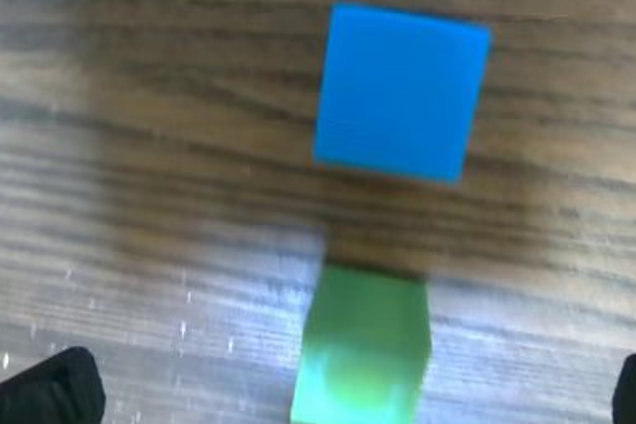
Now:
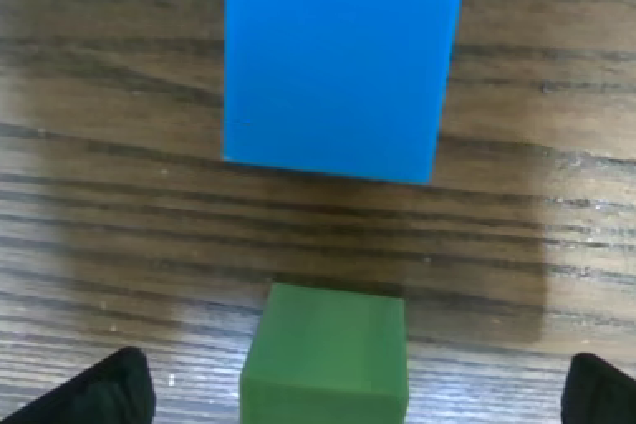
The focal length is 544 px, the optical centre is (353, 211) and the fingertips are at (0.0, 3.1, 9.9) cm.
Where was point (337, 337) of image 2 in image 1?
[375, 313]
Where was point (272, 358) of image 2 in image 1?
[326, 327]
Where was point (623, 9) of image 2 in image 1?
[605, 67]
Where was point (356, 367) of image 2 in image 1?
[391, 337]
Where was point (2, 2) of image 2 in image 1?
[144, 37]
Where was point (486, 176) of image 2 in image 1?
[497, 187]
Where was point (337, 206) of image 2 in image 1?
[379, 205]
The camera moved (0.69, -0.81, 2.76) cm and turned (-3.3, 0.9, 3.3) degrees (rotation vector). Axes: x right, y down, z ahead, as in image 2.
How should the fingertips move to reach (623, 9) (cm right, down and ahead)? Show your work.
Same point in image 1: (605, 67)
Lens distortion: small
Without the rotation = (605, 67) rotated by (3.3, -0.9, -3.3) degrees = (589, 20)
Parallax in x = 589 − 623 = -34 px
Pixels from centre = 589 − 353 = 236 px
Depth = (focal length × move right − pixels from centre × move ahead) / parallax = (544 × 0.69 − 236 × 2.76) / (-34) = (375.36 − 651.36) / (-34) = -276 / (-34) = 8.1 cm
Right of the camera = (x − centre x) × depth / focal length = (623 − 353) × 8.1 / 544 = 4.0 cm
Down from the camera = (y − centre y) × depth / focal length = (9 − 211) × 8.1 / 544 = -3.0 cm
From the fingertips = (right, down, depth) − fingertips = (4.0, -3.0, 8.1) − (0.0, 3.1, 9.9) = (4.0, -6.1, -1.8) cm
Between the fingers? no
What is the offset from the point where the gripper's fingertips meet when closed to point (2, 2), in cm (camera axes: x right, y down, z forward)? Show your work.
Same point in image 1: (144, 37)
Lens distortion: small
Without the rotation = (144, 37) rotated by (3.3, -0.9, -3.3) degrees = (119, 14)
Parallax in x = 119 − 2 = 117 px
Pixels from centre = 119 − 353 = -234 px
Depth = (focal length × move right − pixels from centre × move ahead) / parallax = (544 × 0.69 − (-234) × 2.76) / 117 = (375.36 − (-645.84)) / 117 = 1021.2 / 117 = 8.7 cm
Right of the camera = (x − centre x) × depth / focal length = (2 − 353) × 8.7 / 544 = -5.6 cm
Down from the camera = (y − centre y) × depth / focal length = (2 − 211) × 8.7 / 544 = -3.3 cm
From the fingertips = (right, down, depth) − fingertips = (-5.6, -3.3, 8.7) − (0.0, 3.1, 9.9) = (-5.6, -6.4, -1.2) cm
Between the fingers? no
